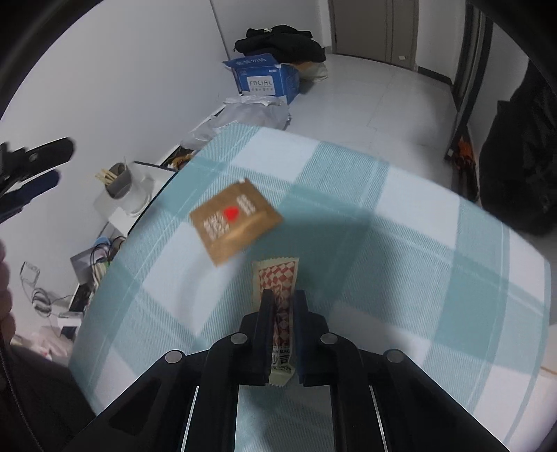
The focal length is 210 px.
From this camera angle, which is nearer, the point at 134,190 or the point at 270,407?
the point at 270,407

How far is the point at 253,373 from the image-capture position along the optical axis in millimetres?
61

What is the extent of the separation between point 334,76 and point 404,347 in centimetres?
163.1

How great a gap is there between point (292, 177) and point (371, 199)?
6.6cm

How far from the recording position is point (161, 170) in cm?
58.2

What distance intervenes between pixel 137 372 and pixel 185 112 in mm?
989

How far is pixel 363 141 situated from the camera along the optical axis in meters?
0.772

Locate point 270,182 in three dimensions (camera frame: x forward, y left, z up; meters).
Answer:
(0.174, 0.011, 0.049)

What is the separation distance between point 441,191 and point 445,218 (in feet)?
0.093

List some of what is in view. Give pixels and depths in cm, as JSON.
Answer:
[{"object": "teal checked tablecloth", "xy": [400, 243], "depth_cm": 13.3}, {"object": "long wrapper", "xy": [277, 278], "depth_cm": 12.9}, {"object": "brown paper packet", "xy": [236, 219], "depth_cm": 15.7}]

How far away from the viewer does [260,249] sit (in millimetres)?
147

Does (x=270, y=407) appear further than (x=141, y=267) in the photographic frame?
No

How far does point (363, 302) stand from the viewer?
0.121 metres

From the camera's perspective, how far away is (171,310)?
0.137 m

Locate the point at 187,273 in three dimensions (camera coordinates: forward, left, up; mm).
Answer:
(148, 72, -25)

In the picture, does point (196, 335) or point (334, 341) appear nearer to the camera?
point (334, 341)

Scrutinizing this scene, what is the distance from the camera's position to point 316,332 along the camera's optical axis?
0.264 ft

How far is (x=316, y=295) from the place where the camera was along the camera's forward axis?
0.128 metres
